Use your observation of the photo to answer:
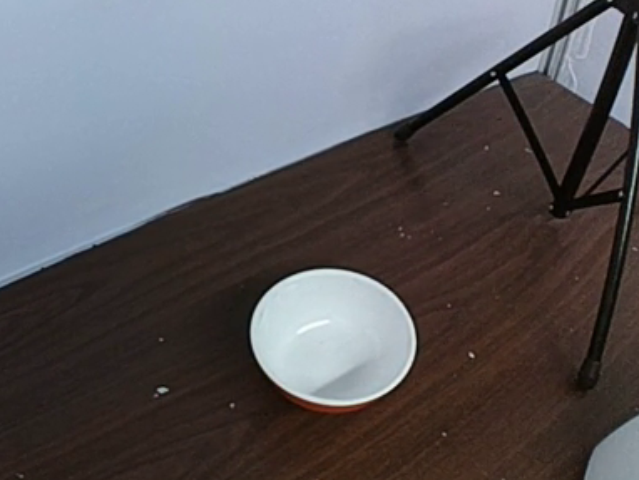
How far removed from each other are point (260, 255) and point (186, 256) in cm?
6.8

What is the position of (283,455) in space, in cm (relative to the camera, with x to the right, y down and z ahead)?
(-2.3, 15.3, 37.9)

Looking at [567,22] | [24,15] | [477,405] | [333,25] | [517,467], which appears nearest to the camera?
[24,15]

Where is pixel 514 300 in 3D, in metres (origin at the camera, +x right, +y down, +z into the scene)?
(0.181, 0.055, 0.501)

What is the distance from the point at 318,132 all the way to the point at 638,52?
0.35 meters

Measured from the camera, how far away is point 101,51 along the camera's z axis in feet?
1.35

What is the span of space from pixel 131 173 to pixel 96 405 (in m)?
0.22

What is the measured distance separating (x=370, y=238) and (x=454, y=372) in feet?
0.53

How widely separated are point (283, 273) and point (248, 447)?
170mm

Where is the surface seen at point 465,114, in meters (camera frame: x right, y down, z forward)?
(0.197, -0.165, 0.723)

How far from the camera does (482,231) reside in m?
0.56

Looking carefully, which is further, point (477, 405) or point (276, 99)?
point (276, 99)

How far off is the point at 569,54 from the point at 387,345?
0.68 m

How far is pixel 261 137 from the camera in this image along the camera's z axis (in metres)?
0.58

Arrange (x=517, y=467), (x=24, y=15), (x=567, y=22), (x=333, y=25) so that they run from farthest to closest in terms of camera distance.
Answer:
(x=333, y=25) > (x=567, y=22) > (x=517, y=467) > (x=24, y=15)

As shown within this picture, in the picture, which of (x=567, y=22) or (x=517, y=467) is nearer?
(x=517, y=467)

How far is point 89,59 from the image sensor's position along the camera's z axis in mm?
408

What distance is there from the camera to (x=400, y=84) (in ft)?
2.20

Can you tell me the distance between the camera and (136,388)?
0.40 m

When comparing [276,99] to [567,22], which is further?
[276,99]

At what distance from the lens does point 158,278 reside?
485 mm

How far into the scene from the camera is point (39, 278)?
0.47 meters

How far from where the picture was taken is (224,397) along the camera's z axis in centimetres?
40.9
